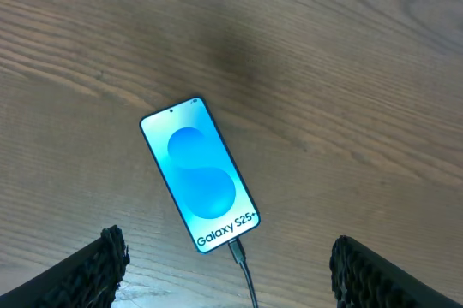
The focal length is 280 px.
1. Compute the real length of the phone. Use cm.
Approx. 15.7 centimeters
